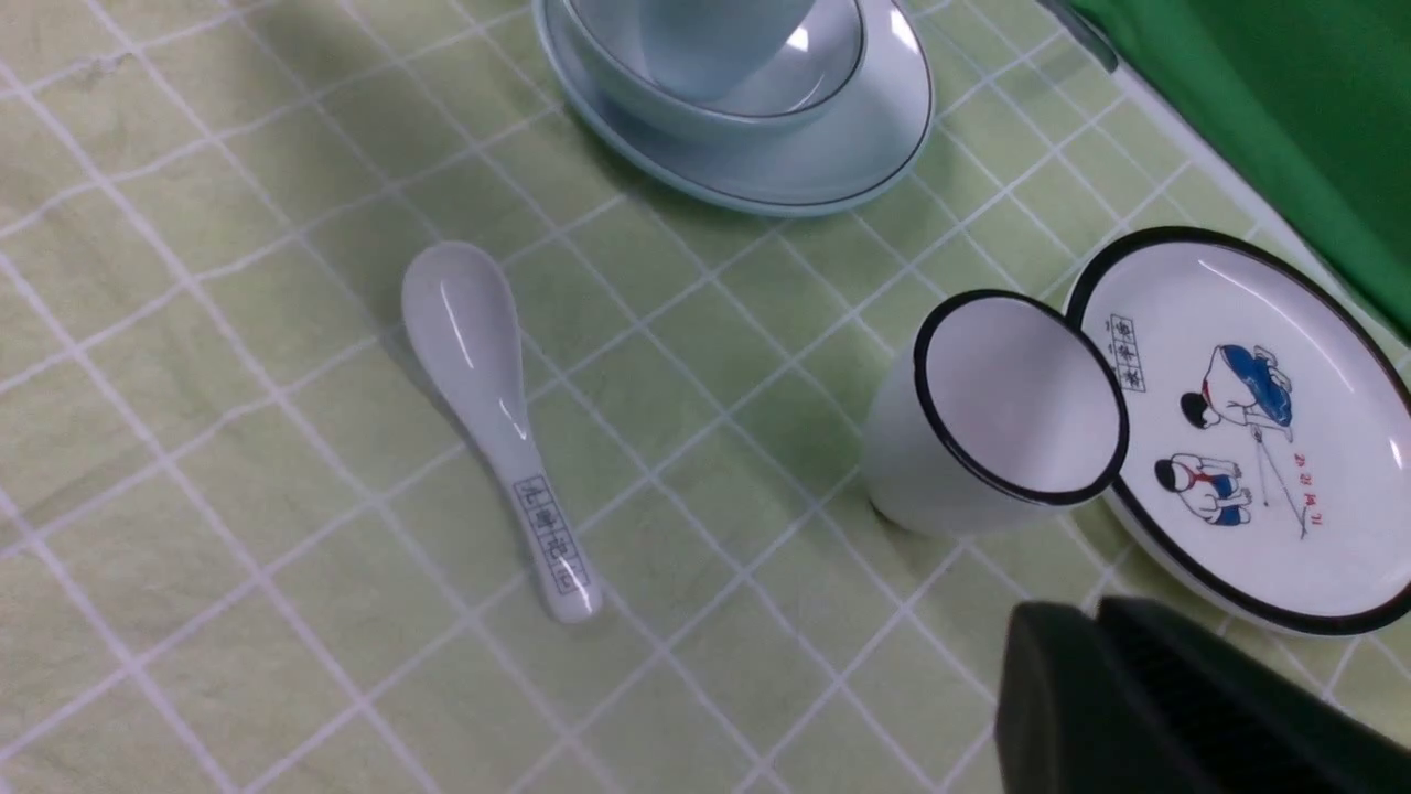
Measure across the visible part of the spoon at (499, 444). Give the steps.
Physical size ≈ 13.3 cm
Edge pixels: (438, 243), (550, 610)
Size in pixels = √((550 - 438)² + (610 - 243)²) = 384 px
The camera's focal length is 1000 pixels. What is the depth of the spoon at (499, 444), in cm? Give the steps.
Distance = focal length · physical size / size in pixels = 1000 · 13.3 / 384 = 34.6 cm
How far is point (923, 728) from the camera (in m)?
0.351
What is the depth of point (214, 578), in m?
0.310
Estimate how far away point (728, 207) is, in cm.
41.4
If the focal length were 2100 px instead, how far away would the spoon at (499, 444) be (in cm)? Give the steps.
Distance = focal length · physical size / size in pixels = 2100 · 13.3 / 384 = 72.7 cm
